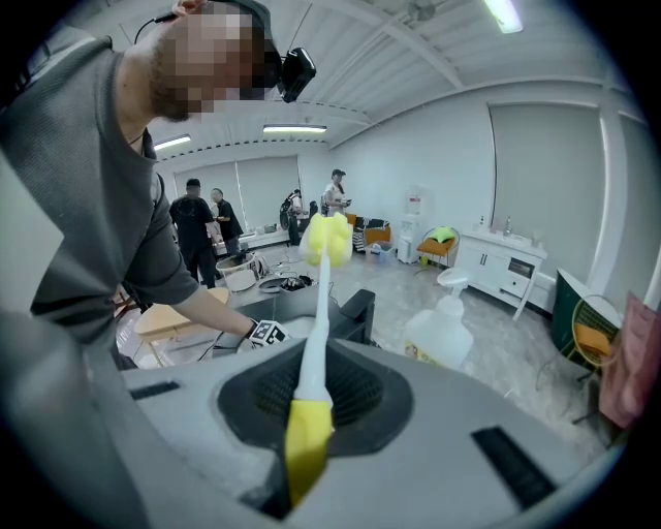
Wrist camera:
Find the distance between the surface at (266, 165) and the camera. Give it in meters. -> 3.78 m
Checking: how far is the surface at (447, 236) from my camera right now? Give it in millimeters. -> 1794 mm
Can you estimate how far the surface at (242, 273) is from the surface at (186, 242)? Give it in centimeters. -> 93 cm
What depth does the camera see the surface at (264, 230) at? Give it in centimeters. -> 443 cm
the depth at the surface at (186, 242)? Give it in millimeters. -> 1643 mm
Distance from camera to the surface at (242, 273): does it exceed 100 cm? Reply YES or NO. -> YES
